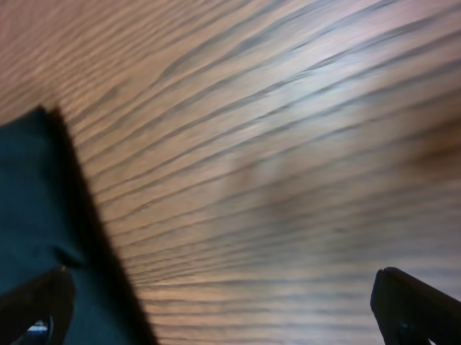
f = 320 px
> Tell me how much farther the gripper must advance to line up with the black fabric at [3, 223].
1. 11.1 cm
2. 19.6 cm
1
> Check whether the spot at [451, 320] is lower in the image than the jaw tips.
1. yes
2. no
1
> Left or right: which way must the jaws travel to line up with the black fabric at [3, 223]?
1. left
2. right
1
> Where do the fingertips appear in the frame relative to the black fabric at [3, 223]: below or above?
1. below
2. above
1
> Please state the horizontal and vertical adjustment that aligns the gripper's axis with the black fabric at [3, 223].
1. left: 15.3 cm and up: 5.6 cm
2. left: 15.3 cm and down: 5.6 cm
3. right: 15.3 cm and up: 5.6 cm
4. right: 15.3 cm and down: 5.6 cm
2
